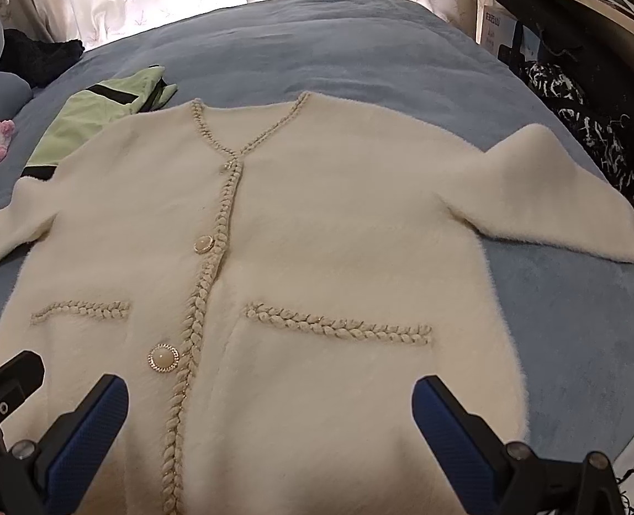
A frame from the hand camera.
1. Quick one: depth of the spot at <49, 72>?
33.2 in.
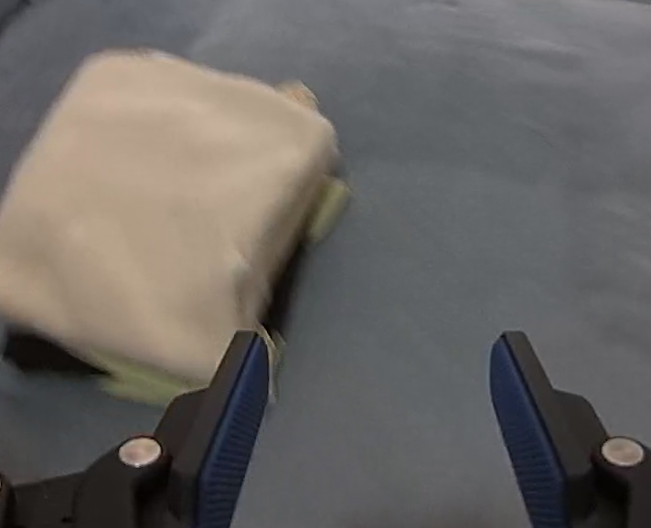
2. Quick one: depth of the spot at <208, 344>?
16.1 in.
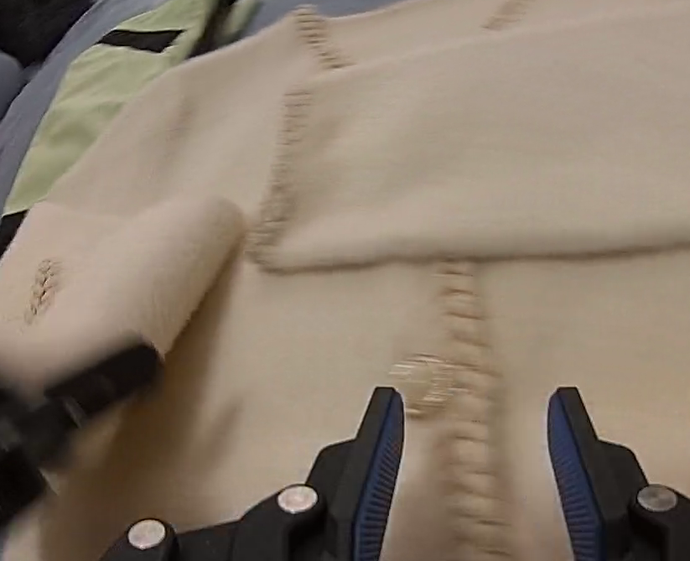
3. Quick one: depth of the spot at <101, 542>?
7.2 in.
